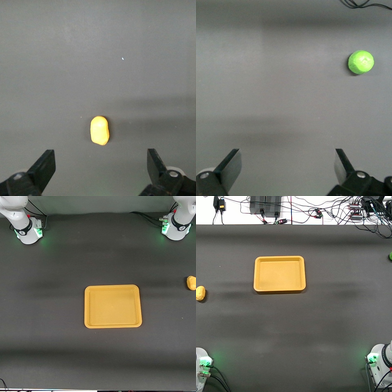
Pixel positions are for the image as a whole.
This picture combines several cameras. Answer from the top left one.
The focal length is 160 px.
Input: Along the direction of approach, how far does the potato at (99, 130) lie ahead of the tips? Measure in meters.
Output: 0.31 meters
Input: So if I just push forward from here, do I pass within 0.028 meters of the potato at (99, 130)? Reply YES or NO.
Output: NO
